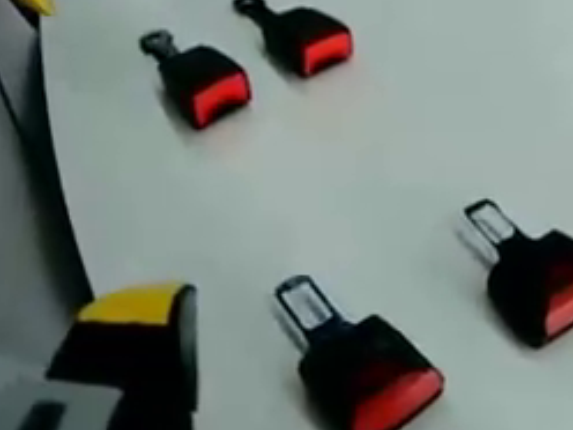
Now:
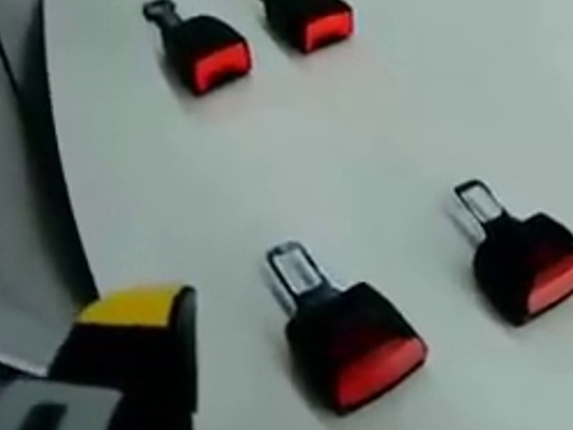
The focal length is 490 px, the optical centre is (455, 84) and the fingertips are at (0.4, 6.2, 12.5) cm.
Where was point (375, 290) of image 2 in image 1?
[388, 322]
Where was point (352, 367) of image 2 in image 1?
[368, 402]
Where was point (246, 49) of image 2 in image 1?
[245, 79]
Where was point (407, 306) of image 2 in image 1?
[421, 337]
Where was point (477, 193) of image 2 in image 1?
[487, 212]
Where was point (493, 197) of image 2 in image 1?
[504, 216]
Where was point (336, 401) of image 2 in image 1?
out of view
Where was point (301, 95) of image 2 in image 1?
[302, 123]
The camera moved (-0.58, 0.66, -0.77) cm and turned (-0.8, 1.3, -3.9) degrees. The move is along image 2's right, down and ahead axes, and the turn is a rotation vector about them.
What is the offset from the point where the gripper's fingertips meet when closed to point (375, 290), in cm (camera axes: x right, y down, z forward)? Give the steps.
In image 1: (388, 322)
Lens distortion: too large to triangulate
Depth by eye ≈ 20.6 cm
Right of the camera ≈ -3.6 cm
Down from the camera ≈ 9.3 cm
Offset = (right, down, depth) - fingertips = (-3.6, 9.3, 20.6) - (0.4, 6.2, 12.5) = (-4.0, 3.1, 8.1) cm
Would the fingertips close on that exact spot? no
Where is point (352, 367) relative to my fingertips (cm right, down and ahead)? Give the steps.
In image 1: (368, 402)
Lens distortion: too large to triangulate
Depth by eye ≈ 17.1 cm
Right of the camera ≈ -4.2 cm
Down from the camera ≈ 11.5 cm
Offset = (right, down, depth) - fingertips = (-4.2, 11.5, 17.1) - (0.4, 6.2, 12.5) = (-4.6, 5.3, 4.6) cm
Would the fingertips close on that exact spot? no
